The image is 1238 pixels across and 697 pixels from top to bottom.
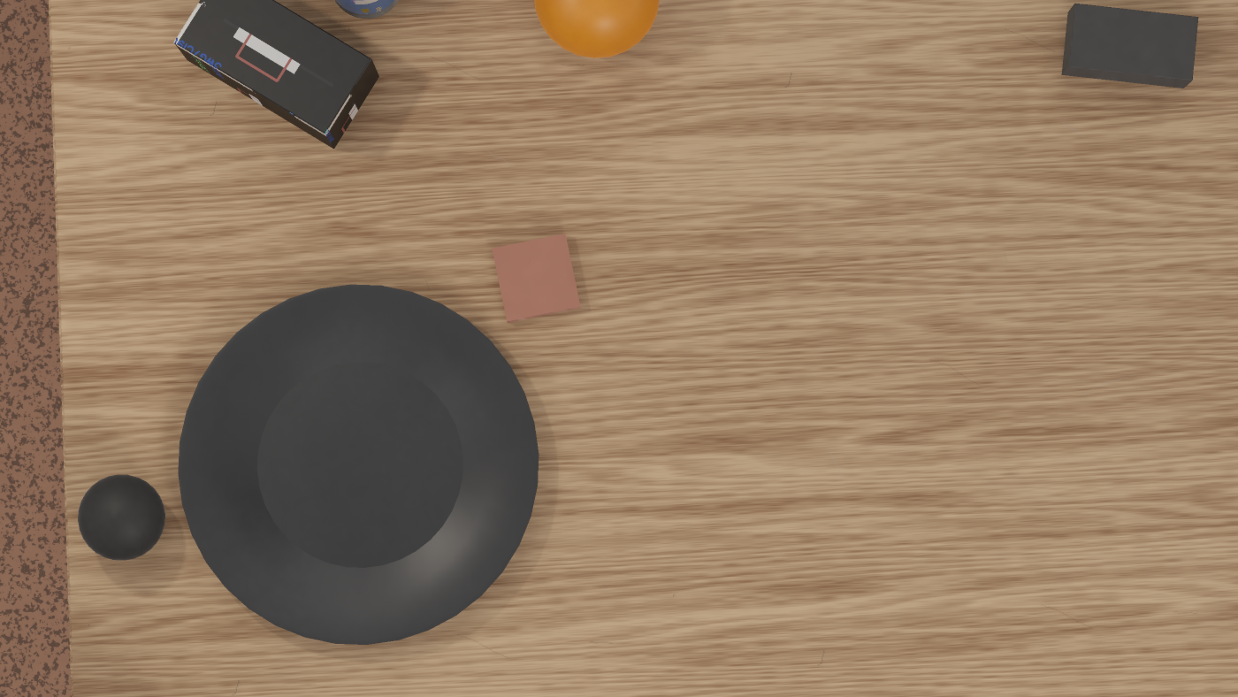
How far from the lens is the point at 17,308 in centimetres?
285.3

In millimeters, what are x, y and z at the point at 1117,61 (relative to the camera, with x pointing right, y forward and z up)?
(333, 1902, 192)

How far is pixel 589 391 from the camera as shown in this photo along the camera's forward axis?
1.91m

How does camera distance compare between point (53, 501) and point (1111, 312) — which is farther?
point (53, 501)

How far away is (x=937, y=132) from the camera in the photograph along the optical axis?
1928 millimetres

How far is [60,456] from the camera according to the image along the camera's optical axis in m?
2.84

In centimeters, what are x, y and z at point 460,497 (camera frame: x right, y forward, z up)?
(-10.6, 190.0, -10.0)

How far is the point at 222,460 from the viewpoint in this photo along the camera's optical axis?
1.89 metres

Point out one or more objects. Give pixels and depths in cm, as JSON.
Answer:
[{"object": "box", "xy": [280, 63], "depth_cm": 186.6}, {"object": "ball", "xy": [121, 517], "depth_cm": 184.6}]

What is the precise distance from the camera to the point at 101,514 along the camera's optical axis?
1.85m

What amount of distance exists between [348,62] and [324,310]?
16.7 cm

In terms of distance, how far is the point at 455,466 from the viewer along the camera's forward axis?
6.240 ft

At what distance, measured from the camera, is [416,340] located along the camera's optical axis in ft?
6.24

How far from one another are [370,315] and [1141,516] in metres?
0.53

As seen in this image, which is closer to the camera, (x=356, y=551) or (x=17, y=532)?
(x=356, y=551)

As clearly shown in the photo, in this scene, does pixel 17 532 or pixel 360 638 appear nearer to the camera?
pixel 360 638

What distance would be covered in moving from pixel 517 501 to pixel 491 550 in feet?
0.12

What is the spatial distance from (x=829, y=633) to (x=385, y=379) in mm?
342
